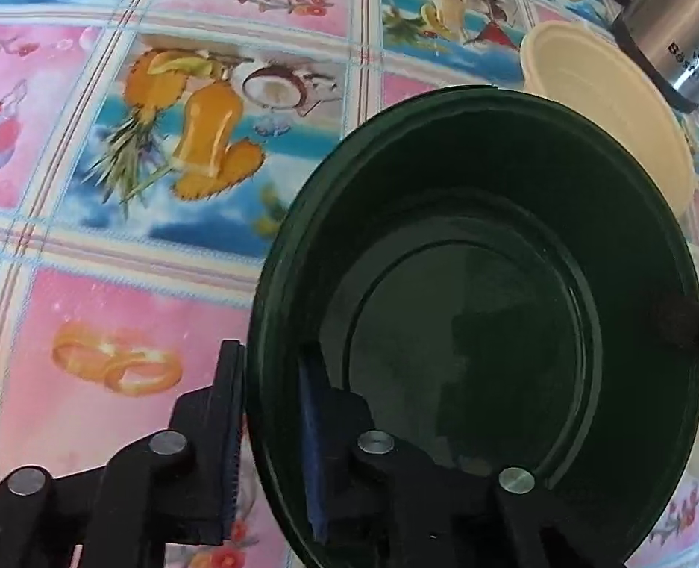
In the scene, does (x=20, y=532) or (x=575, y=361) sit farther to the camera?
(x=575, y=361)

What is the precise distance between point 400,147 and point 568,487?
152 mm

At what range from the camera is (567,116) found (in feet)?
0.48

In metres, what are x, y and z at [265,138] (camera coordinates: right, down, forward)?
(-0.039, -0.069, 0.209)

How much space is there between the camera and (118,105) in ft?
0.64

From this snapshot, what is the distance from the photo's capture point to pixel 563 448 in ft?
0.57

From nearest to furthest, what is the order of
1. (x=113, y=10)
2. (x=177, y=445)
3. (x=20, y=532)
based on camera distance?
(x=20, y=532) < (x=177, y=445) < (x=113, y=10)

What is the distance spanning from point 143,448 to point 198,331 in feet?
0.34

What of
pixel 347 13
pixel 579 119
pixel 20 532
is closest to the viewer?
pixel 20 532

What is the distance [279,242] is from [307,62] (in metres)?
0.16

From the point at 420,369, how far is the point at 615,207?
101mm

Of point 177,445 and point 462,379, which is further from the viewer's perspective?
point 462,379

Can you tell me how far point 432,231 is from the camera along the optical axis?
0.17 meters

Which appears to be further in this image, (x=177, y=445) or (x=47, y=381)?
(x=47, y=381)

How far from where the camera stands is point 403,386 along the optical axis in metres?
0.16

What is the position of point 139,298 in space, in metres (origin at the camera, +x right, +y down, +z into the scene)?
(-0.083, 0.007, 0.170)

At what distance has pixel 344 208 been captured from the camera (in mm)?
128

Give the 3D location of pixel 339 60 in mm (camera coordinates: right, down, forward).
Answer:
(-2, -124, 238)

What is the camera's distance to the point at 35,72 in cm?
18.6

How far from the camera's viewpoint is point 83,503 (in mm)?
63

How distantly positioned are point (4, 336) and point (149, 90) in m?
0.14

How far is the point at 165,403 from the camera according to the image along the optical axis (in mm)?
161

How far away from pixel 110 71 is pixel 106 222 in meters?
0.09
